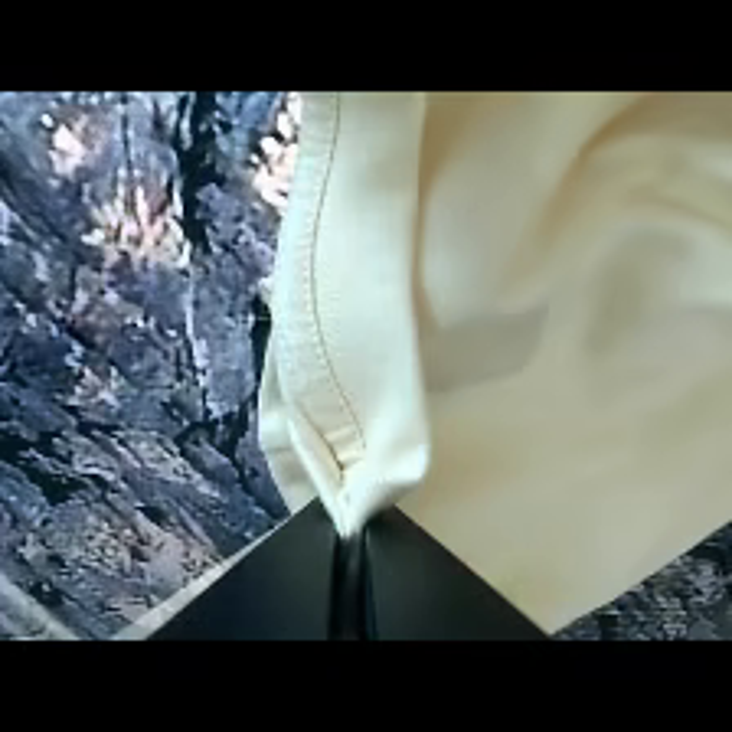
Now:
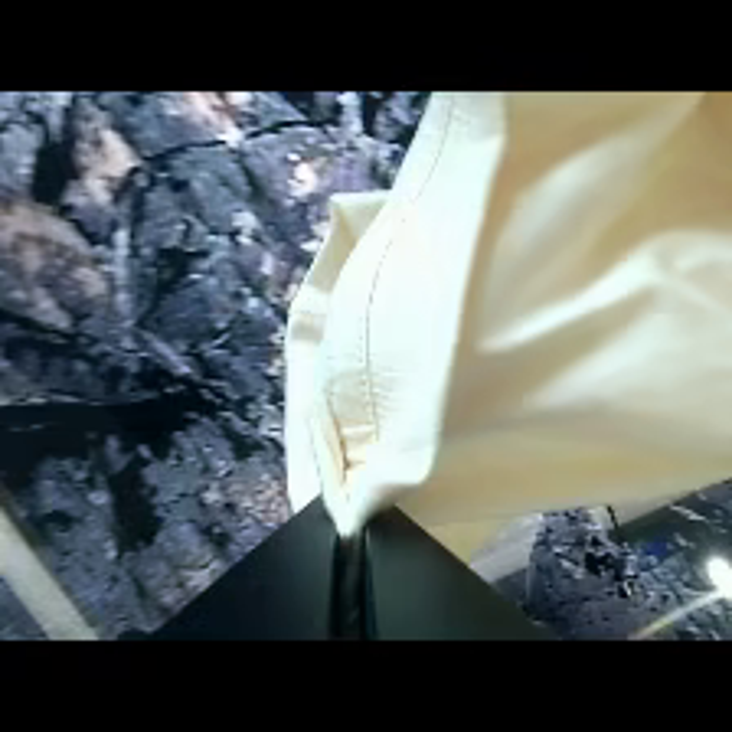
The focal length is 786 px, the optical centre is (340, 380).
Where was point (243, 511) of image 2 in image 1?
[73, 562]
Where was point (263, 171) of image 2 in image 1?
[9, 144]
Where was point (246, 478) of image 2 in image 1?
[70, 524]
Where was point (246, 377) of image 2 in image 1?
[42, 412]
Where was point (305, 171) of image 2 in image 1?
[67, 138]
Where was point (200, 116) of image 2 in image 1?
out of view
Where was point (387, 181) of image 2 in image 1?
[178, 144]
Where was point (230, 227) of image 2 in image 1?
out of view
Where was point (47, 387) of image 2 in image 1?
out of view
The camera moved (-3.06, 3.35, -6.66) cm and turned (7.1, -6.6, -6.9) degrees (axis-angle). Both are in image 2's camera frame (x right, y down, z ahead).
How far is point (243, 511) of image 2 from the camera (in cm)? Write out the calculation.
Match in image 1: (73, 562)
Lens distortion: small
With the camera's turn undone = (73, 562) rotated by (-7.1, 6.6, 6.9) degrees = (138, 631)
Disparity in y = 631 - 511 = 120 px
Pixels from centre = 631 - 380 = 251 px
Depth = (focal length · move down - pixels from centre · move ahead) / disparity = (786 · 3.35 - 251 · (-6.66)) / 120 = (2633.1 - (-1671.66)) / 120 = 4304.76 / 120 = 35.9 cm
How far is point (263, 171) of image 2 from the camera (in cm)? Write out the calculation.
Match in image 1: (9, 144)
Lens distortion: small
With the camera's turn undone = (9, 144) rotated by (-7.1, 6.6, 6.9) degrees = (142, 224)
Disparity in x = 142 - 263 = -121 px
Pixels from centre = 142 - 340 = -198 px
Depth = (focal length · move right - pixels from centre · move ahead) / disparity = (786 · (-3.06) - (-198) · (-6.66)) / (-121) = (-2405.16 - 1318.68) / (-121) = -3723.84 / (-121) = 30.8 cm
